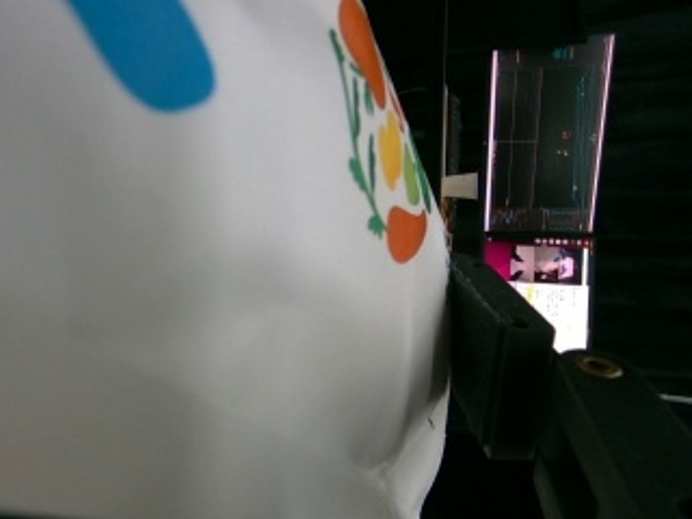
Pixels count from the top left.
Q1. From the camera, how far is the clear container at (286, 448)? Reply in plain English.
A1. I can't answer that: there isn't a clear container in the photo.

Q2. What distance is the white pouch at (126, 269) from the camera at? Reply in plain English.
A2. It's roughly 5.1 centimetres from the lens.

